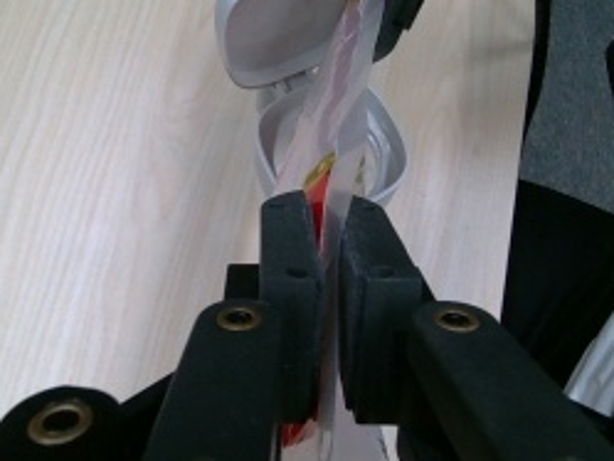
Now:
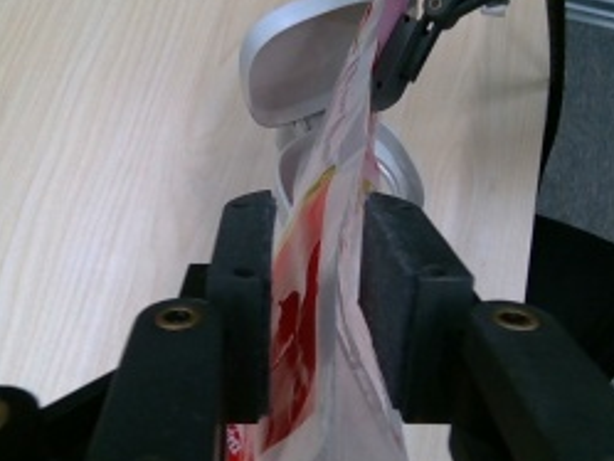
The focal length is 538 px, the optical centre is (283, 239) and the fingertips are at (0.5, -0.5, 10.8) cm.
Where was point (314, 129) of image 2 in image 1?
[295, 91]
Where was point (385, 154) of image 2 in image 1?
[368, 117]
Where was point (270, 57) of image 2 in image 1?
[247, 15]
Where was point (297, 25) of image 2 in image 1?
out of view
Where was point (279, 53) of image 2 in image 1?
[257, 10]
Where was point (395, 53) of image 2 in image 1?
out of view
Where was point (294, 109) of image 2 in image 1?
[274, 70]
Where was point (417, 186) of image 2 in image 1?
[400, 151]
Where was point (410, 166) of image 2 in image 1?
[393, 130]
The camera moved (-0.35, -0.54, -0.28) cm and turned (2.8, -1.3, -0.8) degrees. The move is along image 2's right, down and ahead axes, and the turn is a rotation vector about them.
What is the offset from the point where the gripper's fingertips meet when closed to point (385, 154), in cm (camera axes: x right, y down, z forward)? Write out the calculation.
Match in image 1: (368, 117)
Lens distortion: small
Without the rotation = (368, 117) rotated by (-2.8, 1.3, 0.8) degrees = (381, 145)
Parallax in y = 145 - 154 = -9 px, too small to triangulate
Estimated depth ≈ 30.5 cm
Right of the camera = (x - centre x) · depth / focal length = (385 - 283) · 30.5 / 538 = 5.8 cm
Down from the camera = (y - centre y) · depth / focal length = (154 - 239) · 30.5 / 538 = -4.8 cm
Offset = (right, down, depth) - fingertips = (5.8, -4.8, 30.5) - (0.5, -0.5, 10.8) = (5.3, -4.3, 19.7) cm
Between the fingers? no
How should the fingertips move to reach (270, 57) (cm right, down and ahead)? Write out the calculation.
Match in image 1: (247, 15)
Lens distortion: small, but the shift is too small to rely on once the turn is undone
Estimated depth ≈ 23.9 cm
Right of the camera = (x - centre x) · depth / focal length = (270 - 283) · 23.9 / 538 = -0.6 cm
Down from the camera = (y - centre y) · depth / focal length = (57 - 239) · 23.9 / 538 = -8.1 cm
Offset = (right, down, depth) - fingertips = (-0.6, -8.1, 23.9) - (0.5, -0.5, 10.8) = (-1.1, -7.6, 13.1) cm
Between the fingers? no
